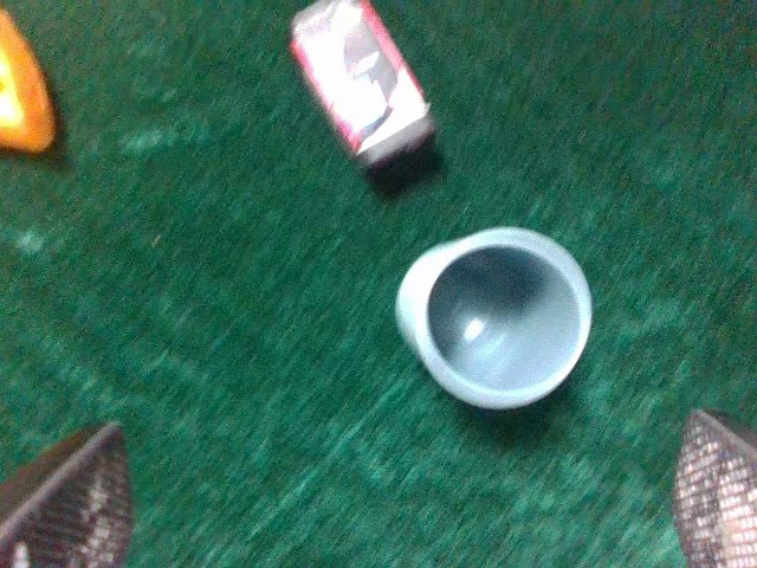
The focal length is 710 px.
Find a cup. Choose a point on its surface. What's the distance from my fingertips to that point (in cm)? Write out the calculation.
Where the fingertips would meet: pixel (403, 471), depth ≈ 12.0 cm
Cup: pixel (495, 302), depth ≈ 37.7 cm
Forward = object depth - fingertip depth = 37.7 - 12.0 = 25.7 cm
Right of the fingertips ≈ 5.9 cm
Down from the fingertips ≈ -2.3 cm
Straight-line distance = √(forward² + right² + down²) = √(25.7² + 5.9² + (-2.3)²) = 26.5 cm
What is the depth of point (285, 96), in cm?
38.3
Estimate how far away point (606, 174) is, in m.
0.404
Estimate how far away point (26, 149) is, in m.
0.368
